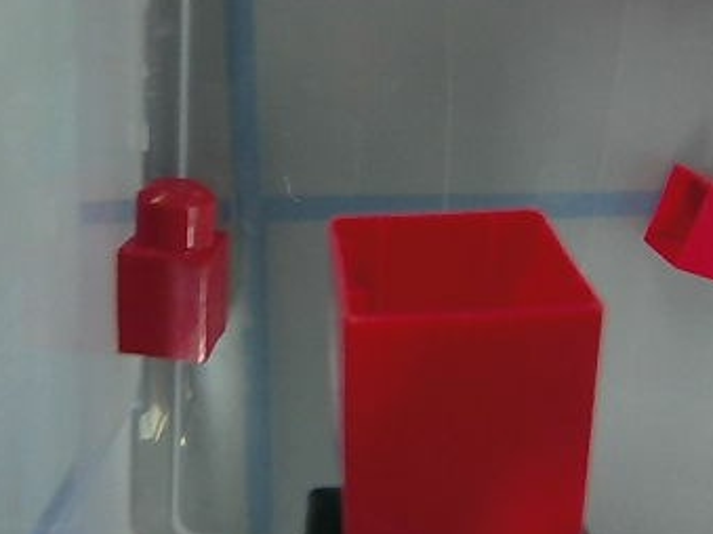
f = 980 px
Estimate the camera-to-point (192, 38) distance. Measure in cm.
33.1 cm
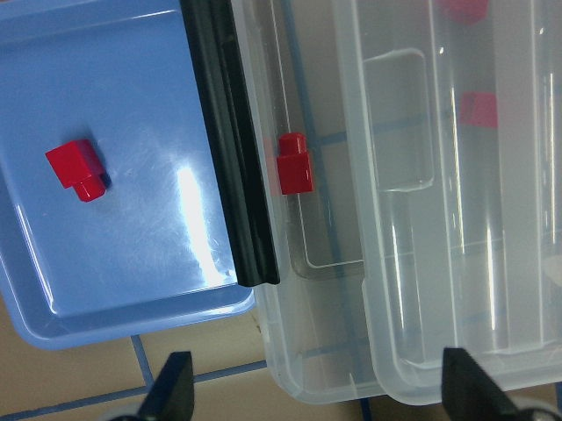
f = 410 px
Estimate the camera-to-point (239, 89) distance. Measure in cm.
23.1 cm
